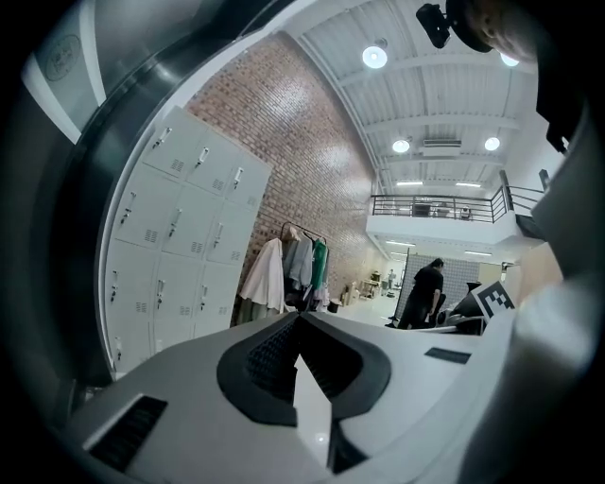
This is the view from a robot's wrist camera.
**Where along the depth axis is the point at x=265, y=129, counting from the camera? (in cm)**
The camera is 150.3 cm from the point at x=265, y=129.

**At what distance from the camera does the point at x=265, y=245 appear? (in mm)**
Depth: 1544 mm.

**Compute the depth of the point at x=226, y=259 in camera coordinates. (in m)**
Depth: 0.975 m.

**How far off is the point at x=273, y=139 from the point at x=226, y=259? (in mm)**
1603 mm

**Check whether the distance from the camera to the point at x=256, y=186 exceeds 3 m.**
Nope.

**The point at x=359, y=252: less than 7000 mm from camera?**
Yep.

